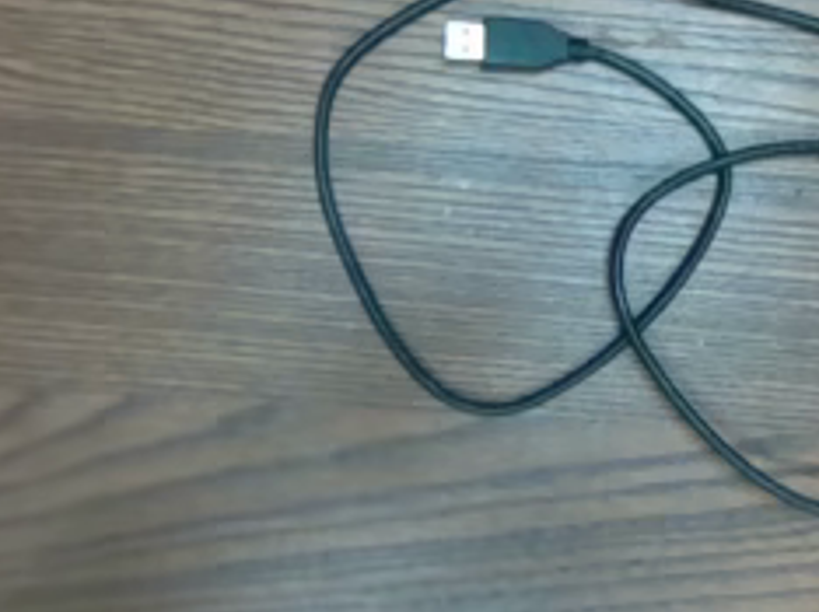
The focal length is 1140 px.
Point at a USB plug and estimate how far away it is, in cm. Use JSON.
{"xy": [495, 40], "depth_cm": 37.5}
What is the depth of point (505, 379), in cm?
39.6
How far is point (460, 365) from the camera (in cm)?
39.4
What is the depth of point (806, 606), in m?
0.409
